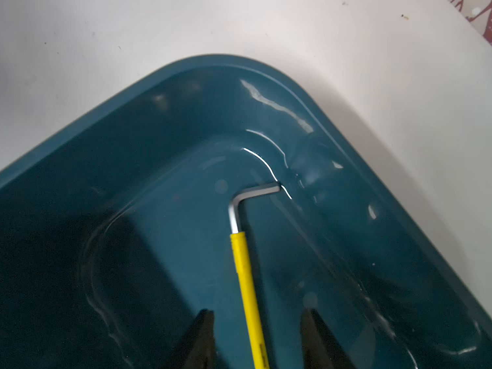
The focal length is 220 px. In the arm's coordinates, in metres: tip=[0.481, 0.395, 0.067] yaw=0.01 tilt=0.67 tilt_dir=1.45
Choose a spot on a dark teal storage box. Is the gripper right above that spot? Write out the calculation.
Dark teal storage box: pixel (43, 170)
Going straight down, the gripper lands at: (250, 297)
Gap right in the picture ≈ -0.087 m
Gap up in the picture ≈ 0.056 m
Picture right, in the arm's axes = (cos(yaw), sin(yaw)) = (cos(0.01), sin(0.01)) = (1.000, 0.010)
Picture up, in the arm's axes = (-sin(yaw), cos(yaw)) = (-0.010, 1.000)
Move = gap right * picture right + gap up * picture up = -0.087 * (1.000, 0.010) + 0.056 * (-0.010, 1.000) = (-0.088, 0.055) m
New position = tip + move = (0.481, 0.395) + (-0.088, 0.055) = (0.393, 0.450) m
Distance to move = sqrt((-0.088)^2 + 0.055^2) = 0.104 m
Lined up (within 0.02 m)? 0.104 >= 0.02, so no
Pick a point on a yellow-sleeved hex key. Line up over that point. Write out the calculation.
Yellow-sleeved hex key: pixel (243, 265)
Going straight down, the gripper lands at: (250, 297)
Gap right in the picture ≈ -0.004 m
Gap up in the picture ≈ 0.017 m
Picture right, in the arm's axes = (cos(yaw), sin(yaw)) = (cos(0.01), sin(0.01)) = (1.000, 0.010)
Picture up, in the arm's axes = (-sin(yaw), cos(yaw)) = (-0.010, 1.000)
Move = gap right * picture right + gap up * picture up = -0.004 * (1.000, 0.010) + 0.017 * (-0.010, 1.000) = (-0.004, 0.017) m
New position = tip + move = (0.481, 0.395) + (-0.004, 0.017) = (0.477, 0.412) m
Distance to move = sqrt((-0.004)^2 + 0.017^2) = 0.017 m
Already lined up (within 0.02 m)? 0.017 < 0.02, so yes
